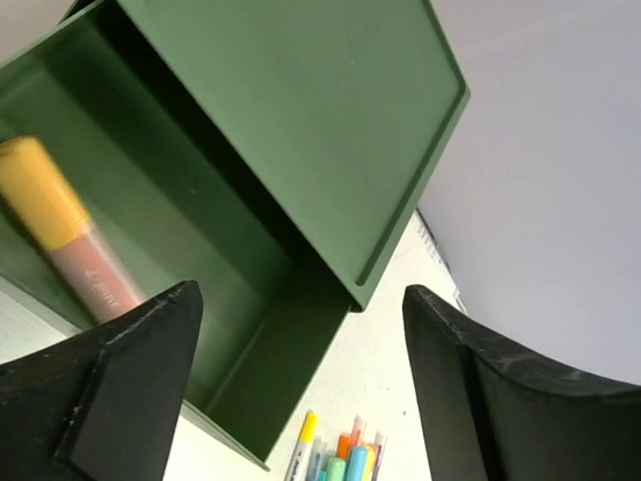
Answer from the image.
### Of the surface at (595, 339) and the surface at (242, 429), which is a longer way from the camera? Reply in plain English.
I think the surface at (595, 339).

### Is the surface at (198, 304) set back farther from the camera than the surface at (480, 195)?
no

### Give the depth of the surface at (148, 0) relative to the camera. Reply in plain English.
6.4 inches from the camera.

### What distance is the surface at (307, 441) from the camera at? Reply in plain English.
Around 19.7 inches.

### Estimate the real-world distance between the surface at (198, 304) and the surface at (595, 339). Reply in plain English.
Best guess: 30.0 inches.

### Is the surface at (97, 432) in excess of 6 inches from the lens?
no

